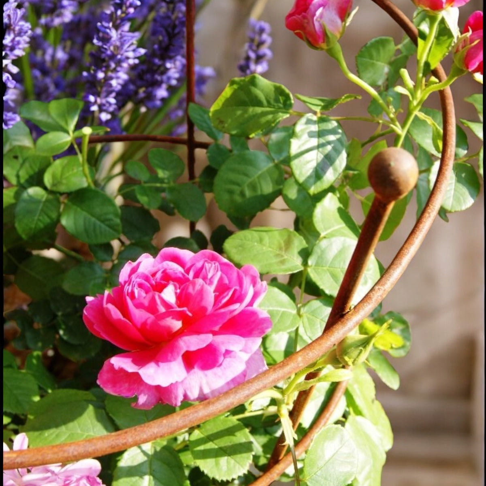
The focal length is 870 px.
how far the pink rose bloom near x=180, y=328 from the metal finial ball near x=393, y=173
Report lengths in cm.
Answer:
About 13.3 cm.
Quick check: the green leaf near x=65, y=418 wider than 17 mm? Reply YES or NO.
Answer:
YES.
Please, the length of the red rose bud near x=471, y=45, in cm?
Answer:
About 3.4 cm.
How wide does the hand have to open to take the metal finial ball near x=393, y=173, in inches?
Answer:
About 0.9 in.
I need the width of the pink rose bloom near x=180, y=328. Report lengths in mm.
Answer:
About 81 mm.
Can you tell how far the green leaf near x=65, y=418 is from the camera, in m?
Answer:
About 0.505 m.
